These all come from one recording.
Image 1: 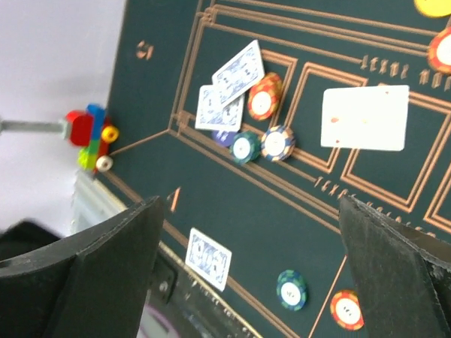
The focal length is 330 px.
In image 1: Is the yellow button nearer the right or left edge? Right
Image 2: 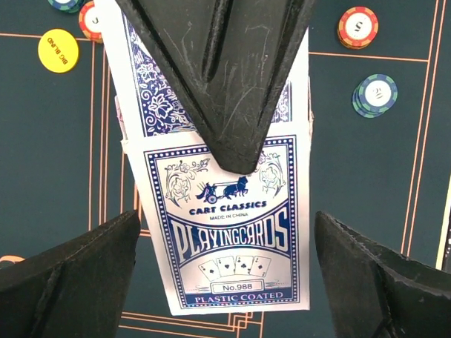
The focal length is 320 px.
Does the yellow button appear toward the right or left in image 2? Left
